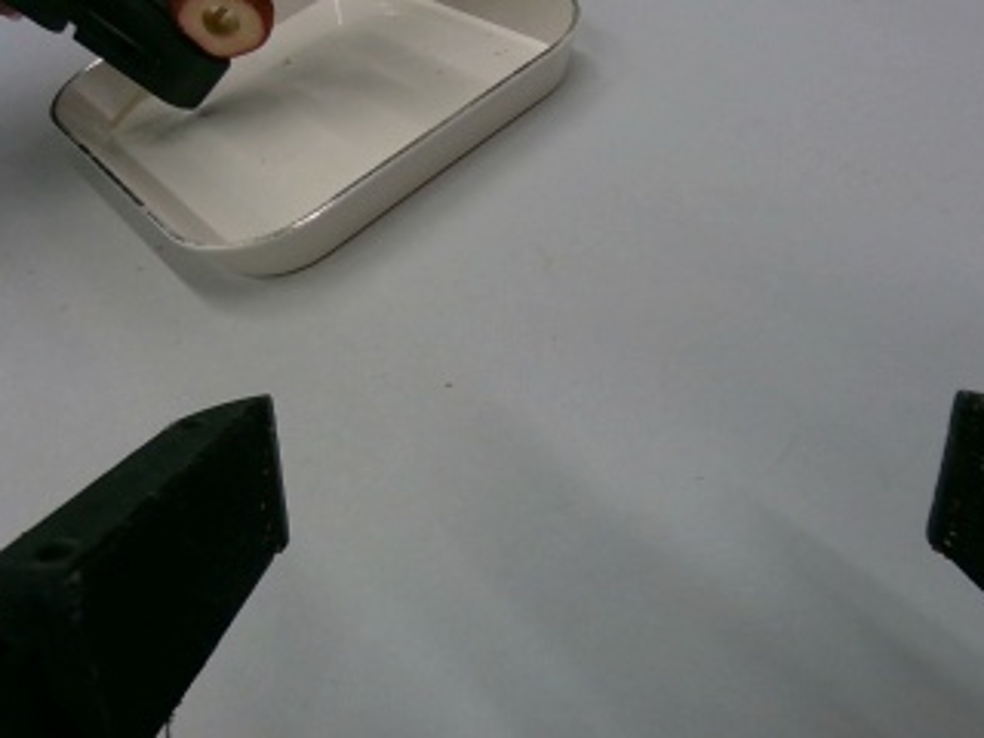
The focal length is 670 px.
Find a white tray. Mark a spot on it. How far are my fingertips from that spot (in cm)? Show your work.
Where the fingertips would meet: at (595, 419), depth: about 11.2 cm
White tray: at (247, 179), depth: about 21.5 cm
Ahead = object depth - fingertip depth = 21.5 - 11.2 = 10.3 cm
Right of the fingertips: about -10.4 cm
Down from the fingertips: about -7.0 cm
Distance = sqrt(ahead^2 + right^2 + down^2) = sqrt(10.3^2 + (-10.4)^2 + (-7.0)^2) = 16.2 cm
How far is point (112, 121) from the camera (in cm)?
24.9
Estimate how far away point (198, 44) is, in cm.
21.5
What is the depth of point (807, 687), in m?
0.11
